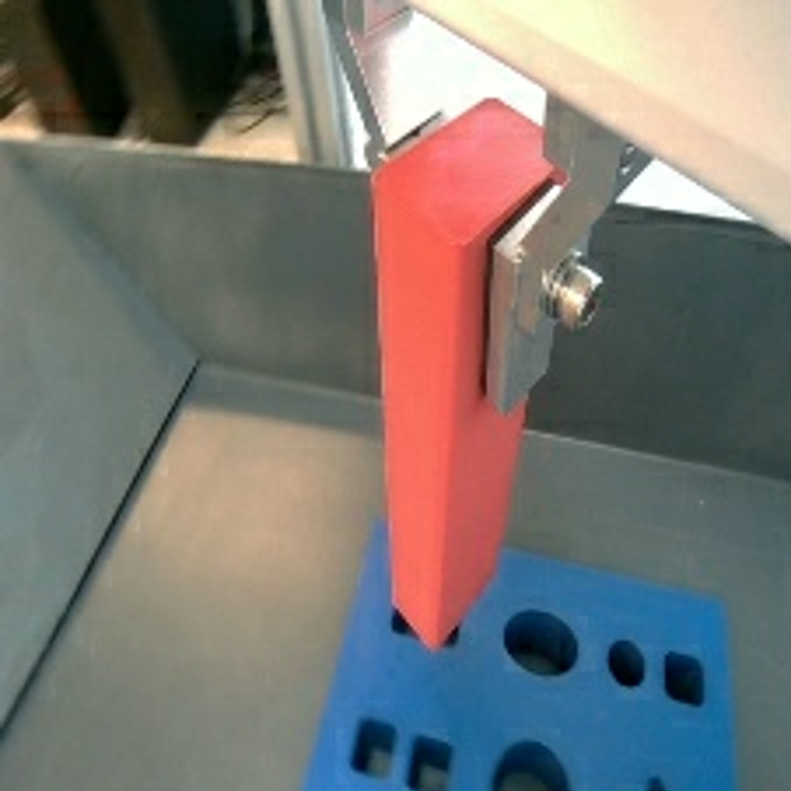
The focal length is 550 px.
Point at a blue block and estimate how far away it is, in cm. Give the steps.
Pixel: (589, 708)
Edges: (327, 710), (729, 710)
Apparent span = 729 - 327 = 402 px
Actual span ~ 23.0 cm
Depth = focal length * actual span / apparent span = 550 * 23.0 / 402 = 31.5 cm
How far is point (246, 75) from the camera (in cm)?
216.2
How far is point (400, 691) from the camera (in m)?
0.320
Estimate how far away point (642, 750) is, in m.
0.299
